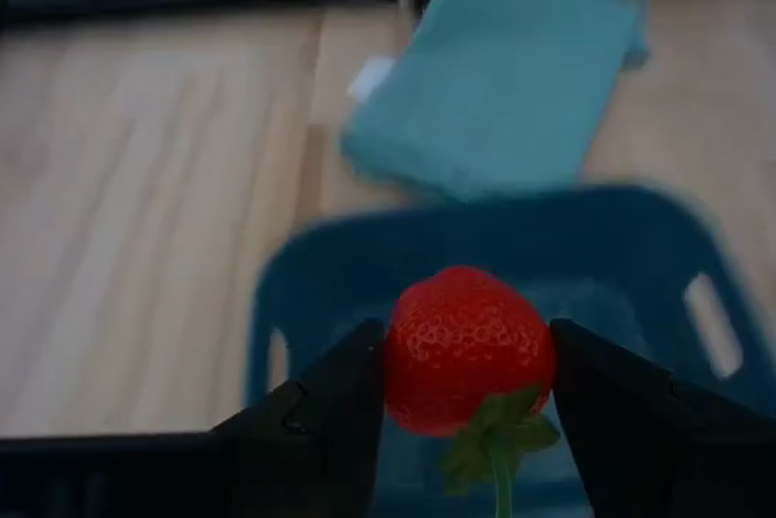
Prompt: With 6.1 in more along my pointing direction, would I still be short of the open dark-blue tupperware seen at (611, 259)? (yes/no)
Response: no

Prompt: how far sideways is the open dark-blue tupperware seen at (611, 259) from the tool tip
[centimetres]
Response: 6.8 cm right

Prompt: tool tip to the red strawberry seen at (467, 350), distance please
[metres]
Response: 0.017 m

